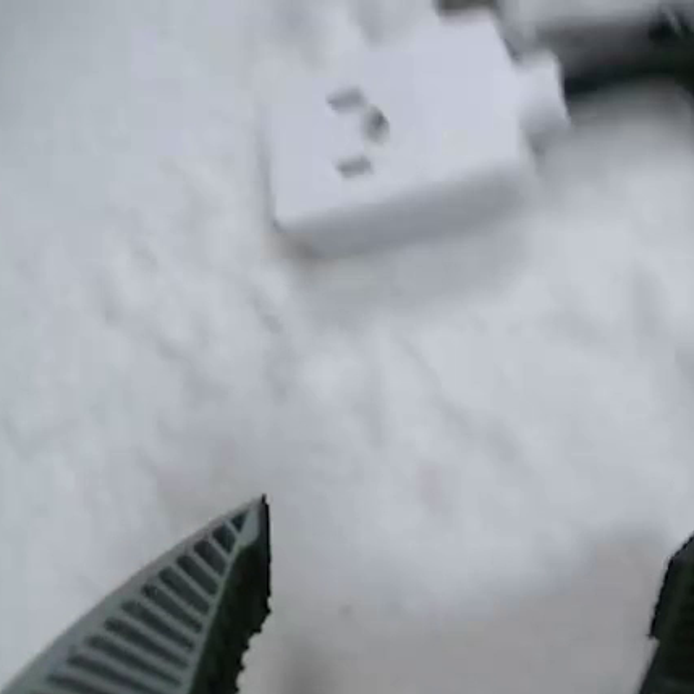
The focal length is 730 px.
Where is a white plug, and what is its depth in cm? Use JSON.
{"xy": [397, 146], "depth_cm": 13.4}
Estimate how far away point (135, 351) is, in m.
0.191
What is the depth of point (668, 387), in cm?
12.5
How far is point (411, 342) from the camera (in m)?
0.150
